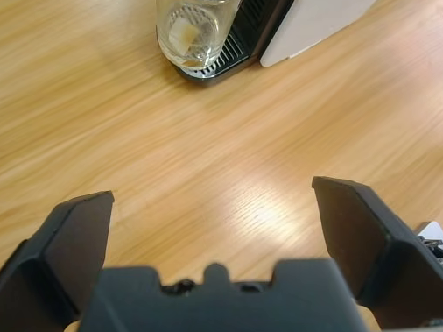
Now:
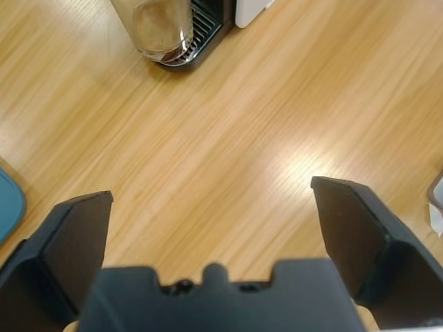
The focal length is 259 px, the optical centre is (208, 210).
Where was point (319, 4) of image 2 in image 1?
[333, 73]
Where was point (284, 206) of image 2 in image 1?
[256, 247]
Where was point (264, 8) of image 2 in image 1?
[288, 57]
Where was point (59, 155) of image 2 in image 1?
[31, 119]
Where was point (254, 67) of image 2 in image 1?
[264, 106]
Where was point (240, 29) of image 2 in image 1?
[261, 67]
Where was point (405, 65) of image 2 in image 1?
[387, 153]
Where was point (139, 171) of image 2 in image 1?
[120, 167]
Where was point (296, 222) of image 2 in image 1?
[263, 266]
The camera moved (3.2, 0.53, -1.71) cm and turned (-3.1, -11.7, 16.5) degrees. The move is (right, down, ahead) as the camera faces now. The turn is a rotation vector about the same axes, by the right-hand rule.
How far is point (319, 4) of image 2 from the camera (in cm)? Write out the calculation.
In image 1: (333, 73)
Lens distortion: small
Corrected for the turn = (333, 73) rotated by (3.1, 11.7, -16.5) degrees = (356, -6)
Disparity in x = 356 - 319 = 37 px
Pixels from centre = 356 - 208 = 148 px
Depth = (focal length * move right - pixels from centre * move ahead) / disparity = (259 * 3.2 - 148 * (-1.71)) / 37 = (828.8 - (-253.08)) / 37 = 1081.88 / 37 = 29.2 cm
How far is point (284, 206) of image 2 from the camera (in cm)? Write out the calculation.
In image 1: (256, 247)
Lens distortion: small
Corrected for the turn = (256, 247) rotated by (3.1, 11.7, -16.5) degrees = (320, 211)
Disparity in x = 320 - 284 = 36 px
Pixels from centre = 320 - 208 = 112 px
Depth = (focal length * move right - pixels from centre * move ahead) / disparity = (259 * 3.2 - 112 * (-1.71)) / 36 = (828.8 - (-191.52)) / 36 = 1020.32 / 36 = 28.3 cm
